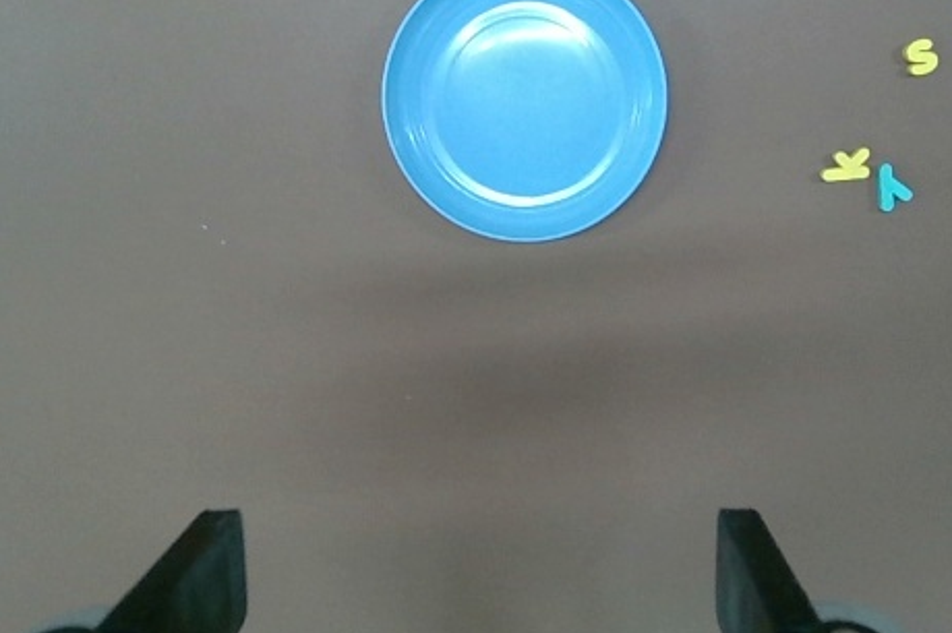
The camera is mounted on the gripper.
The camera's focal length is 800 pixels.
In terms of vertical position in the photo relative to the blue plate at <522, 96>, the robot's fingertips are further down.
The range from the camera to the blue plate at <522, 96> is 573 mm.
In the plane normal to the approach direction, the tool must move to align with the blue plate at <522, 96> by 1 mm right and 117 mm up.
